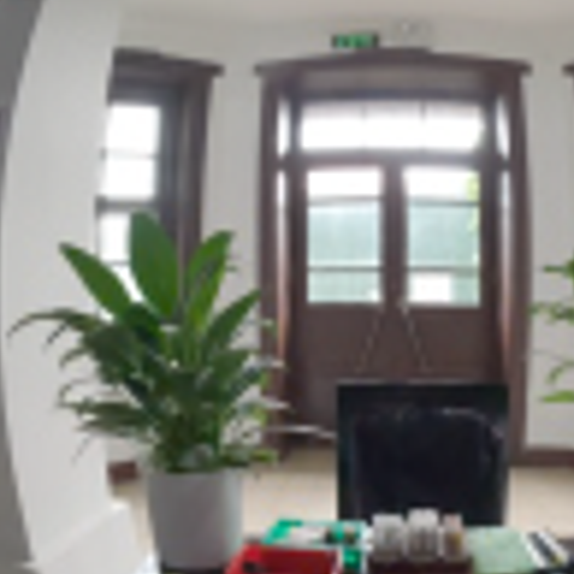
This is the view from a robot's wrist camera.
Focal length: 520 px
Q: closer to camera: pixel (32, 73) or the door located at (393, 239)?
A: pixel (32, 73)
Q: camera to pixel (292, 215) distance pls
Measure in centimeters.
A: 403.4
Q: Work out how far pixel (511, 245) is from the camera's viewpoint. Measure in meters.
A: 3.378
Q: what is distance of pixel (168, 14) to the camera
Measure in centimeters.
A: 344.6
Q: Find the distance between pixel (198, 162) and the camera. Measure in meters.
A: 3.815
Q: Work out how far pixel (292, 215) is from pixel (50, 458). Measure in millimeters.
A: 2961
